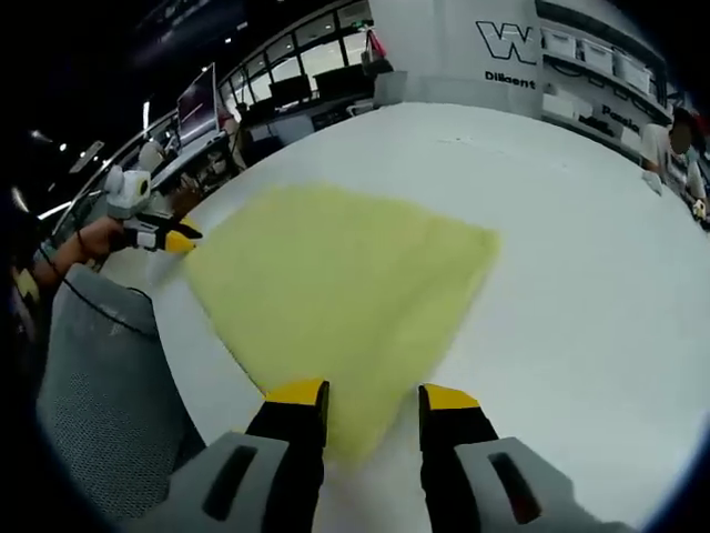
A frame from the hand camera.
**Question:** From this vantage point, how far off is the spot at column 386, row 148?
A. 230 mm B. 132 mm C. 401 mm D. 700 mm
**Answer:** C

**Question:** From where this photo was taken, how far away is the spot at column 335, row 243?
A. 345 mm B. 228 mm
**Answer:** B

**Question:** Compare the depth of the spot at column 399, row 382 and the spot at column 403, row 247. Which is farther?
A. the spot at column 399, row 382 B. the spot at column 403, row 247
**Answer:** B

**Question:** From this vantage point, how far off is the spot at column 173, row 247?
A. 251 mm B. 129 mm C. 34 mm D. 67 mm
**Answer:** A

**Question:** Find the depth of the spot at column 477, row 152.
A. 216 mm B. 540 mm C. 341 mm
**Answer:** C

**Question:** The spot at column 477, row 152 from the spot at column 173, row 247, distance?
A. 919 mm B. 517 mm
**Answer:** B

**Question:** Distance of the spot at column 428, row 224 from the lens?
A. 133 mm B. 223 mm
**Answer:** B

